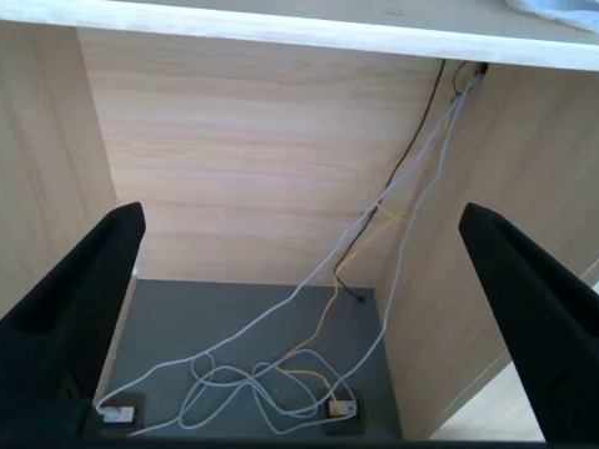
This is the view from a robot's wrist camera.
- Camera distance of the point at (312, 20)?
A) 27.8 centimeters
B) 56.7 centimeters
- A
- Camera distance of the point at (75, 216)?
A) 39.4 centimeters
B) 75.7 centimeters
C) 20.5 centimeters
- B
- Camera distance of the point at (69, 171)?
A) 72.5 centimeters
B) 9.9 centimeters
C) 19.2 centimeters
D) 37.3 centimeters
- A
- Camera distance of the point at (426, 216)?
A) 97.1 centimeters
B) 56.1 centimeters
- A
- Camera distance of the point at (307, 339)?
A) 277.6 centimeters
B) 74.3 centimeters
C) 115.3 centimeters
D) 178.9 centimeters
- C
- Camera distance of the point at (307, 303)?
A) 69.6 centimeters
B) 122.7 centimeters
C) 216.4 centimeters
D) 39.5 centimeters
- B
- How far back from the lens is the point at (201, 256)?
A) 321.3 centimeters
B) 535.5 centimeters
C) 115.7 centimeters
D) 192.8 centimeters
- C
